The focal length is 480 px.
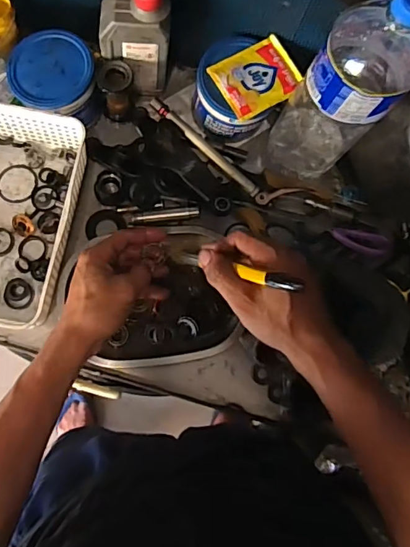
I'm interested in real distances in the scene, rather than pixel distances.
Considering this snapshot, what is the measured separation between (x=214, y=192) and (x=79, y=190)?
0.173 meters

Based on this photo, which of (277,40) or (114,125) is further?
(114,125)

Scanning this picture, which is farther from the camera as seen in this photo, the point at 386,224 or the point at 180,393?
the point at 386,224

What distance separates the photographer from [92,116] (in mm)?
606

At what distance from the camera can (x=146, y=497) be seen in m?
0.438

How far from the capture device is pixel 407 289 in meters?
0.608

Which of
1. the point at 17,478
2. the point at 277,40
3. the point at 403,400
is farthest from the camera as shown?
the point at 403,400

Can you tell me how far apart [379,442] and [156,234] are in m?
0.278

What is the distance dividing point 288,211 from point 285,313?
0.778 feet

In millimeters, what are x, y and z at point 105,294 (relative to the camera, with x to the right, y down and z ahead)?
(-97, 19, 465)

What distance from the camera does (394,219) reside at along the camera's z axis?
65.6 cm

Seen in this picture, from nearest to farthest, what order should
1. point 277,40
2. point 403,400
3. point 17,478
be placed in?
point 17,478 → point 277,40 → point 403,400

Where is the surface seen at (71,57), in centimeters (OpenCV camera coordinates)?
(-15.8, -25.5, 52.2)

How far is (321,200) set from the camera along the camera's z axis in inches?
24.51

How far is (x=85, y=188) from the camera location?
59.4cm

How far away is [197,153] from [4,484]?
41.5cm

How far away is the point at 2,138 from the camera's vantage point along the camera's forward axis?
1.912 feet

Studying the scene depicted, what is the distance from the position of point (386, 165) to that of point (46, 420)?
1.452 feet

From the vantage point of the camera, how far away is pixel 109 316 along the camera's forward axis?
0.466 metres

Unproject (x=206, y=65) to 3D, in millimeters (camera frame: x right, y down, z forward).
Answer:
(3, -248, 541)

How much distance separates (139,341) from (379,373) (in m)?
0.284

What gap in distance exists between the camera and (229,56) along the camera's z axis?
54.8 cm

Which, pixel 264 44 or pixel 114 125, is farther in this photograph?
pixel 114 125
